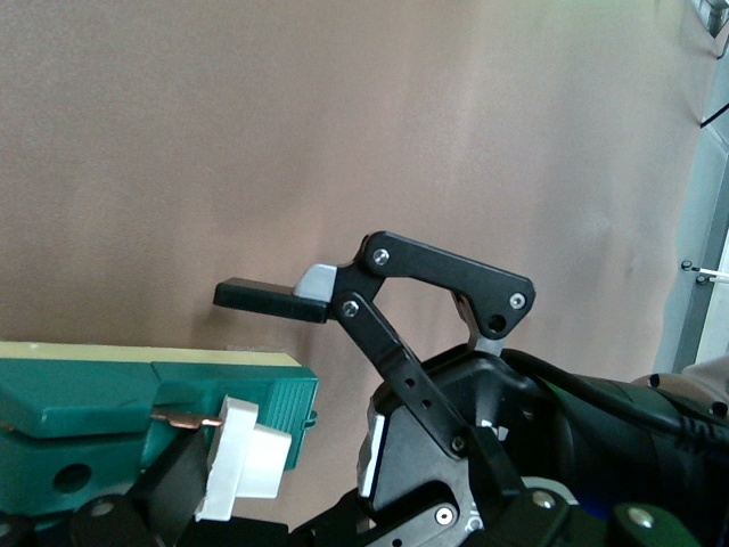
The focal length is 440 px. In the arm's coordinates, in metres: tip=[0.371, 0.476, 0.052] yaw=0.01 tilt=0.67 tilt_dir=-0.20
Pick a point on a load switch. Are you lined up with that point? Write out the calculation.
Load switch: at (137, 417)
Going straight down, the gripper lands at: (338, 435)
Offset right in the image ≈ -0.064 m
Offset up in the image ≈ 0.033 m
Image right, in the arm's axes = (cos(yaw), sin(yaw)) = (cos(0.01), sin(0.01)) = (1.000, 0.010)
Image up, in the arm's axes = (-sin(yaw), cos(yaw)) = (-0.010, 1.000)
Move = offset right · image right + offset up · image up = -0.064 · (1.000, 0.010) + 0.033 · (-0.010, 1.000) = (-0.064, 0.032) m
Target = tip + move = (0.371, 0.476) + (-0.064, 0.032) = (0.307, 0.508) m
Length of the move = √((-0.064)² + 0.032²) = 0.072 m
Lined up (within 0.02 m)? 0.072 ≥ 0.02, so no
